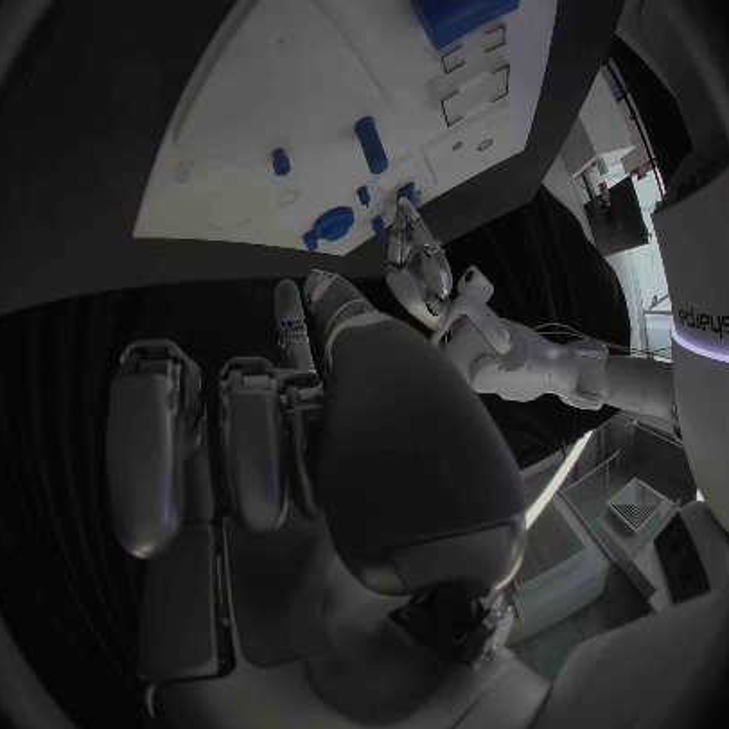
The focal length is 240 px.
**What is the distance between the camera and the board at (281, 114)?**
approx. 11.8 cm

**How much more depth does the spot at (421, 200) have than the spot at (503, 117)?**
approx. 16.2 cm

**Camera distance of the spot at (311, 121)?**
approx. 13.5 cm

